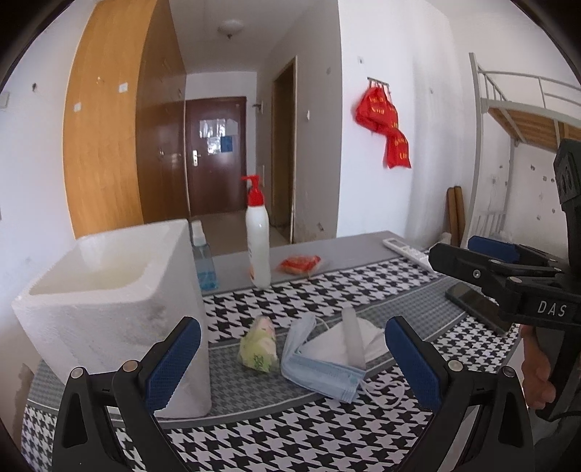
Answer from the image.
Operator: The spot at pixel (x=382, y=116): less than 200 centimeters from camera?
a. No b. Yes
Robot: b
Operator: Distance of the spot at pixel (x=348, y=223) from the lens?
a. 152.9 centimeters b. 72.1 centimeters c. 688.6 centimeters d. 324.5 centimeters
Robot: a
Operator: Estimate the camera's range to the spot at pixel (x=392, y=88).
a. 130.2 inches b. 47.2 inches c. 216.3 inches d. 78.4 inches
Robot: b
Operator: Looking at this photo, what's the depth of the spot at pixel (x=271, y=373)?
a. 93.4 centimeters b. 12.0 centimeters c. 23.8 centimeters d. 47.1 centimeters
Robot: c
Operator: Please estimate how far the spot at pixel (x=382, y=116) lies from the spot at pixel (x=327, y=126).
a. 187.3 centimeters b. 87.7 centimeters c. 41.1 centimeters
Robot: c
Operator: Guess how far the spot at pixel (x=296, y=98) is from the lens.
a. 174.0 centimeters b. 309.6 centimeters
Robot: a
